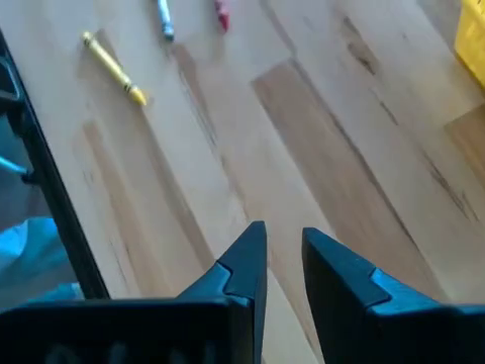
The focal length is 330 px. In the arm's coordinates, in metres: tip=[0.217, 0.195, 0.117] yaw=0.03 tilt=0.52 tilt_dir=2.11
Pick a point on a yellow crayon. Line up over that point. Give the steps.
Yellow crayon: at (131, 90)
Spot straight below the gripper: (324, 223)
Gap right in the image ~ -0.154 m
Gap up in the image ~ 0.108 m
Image right, in the arm's axes = (cos(yaw), sin(yaw)) = (cos(0.03), sin(0.03)) = (1.000, 0.030)
Image up, in the arm's axes = (-sin(yaw), cos(yaw)) = (-0.030, 1.000)
Move = gap right * image right + gap up * image up = -0.154 * (1.000, 0.030) + 0.108 * (-0.030, 1.000) = (-0.157, 0.103) m
Target = tip + move = (0.217, 0.195) + (-0.157, 0.103) = (0.060, 0.298) m
Distance to move = sqrt((-0.157)**2 + 0.103**2) = 0.188 m
Lined up already (within 0.02 m)? 0.188 >= 0.02, so no
